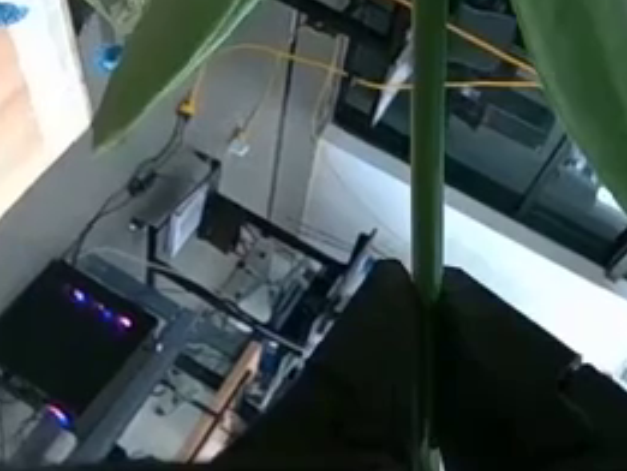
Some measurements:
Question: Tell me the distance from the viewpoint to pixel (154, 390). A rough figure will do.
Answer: about 3.24 m

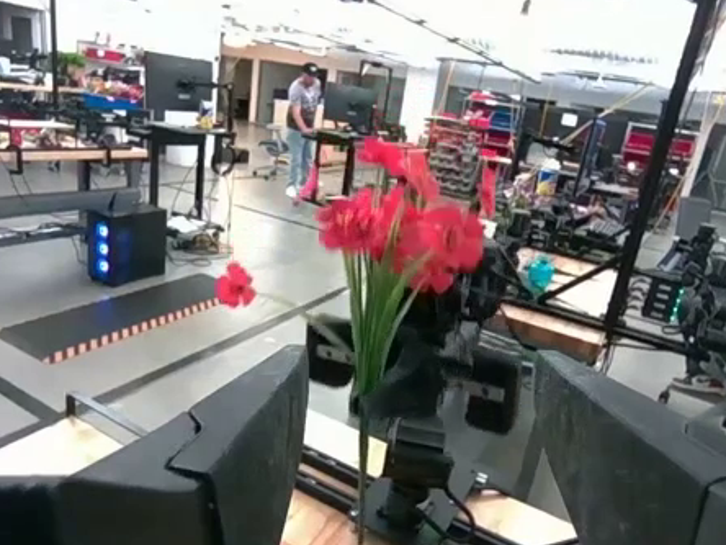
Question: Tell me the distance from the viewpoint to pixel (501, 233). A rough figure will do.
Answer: about 1.78 m

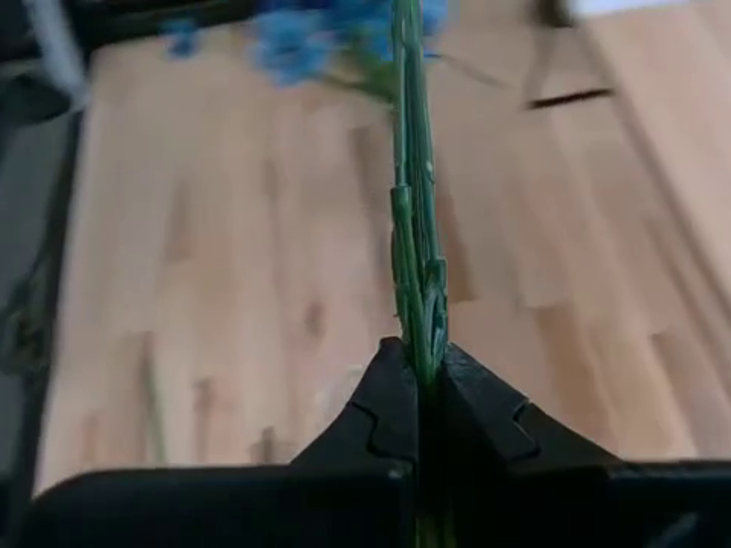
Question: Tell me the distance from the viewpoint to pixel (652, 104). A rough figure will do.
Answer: about 0.35 m

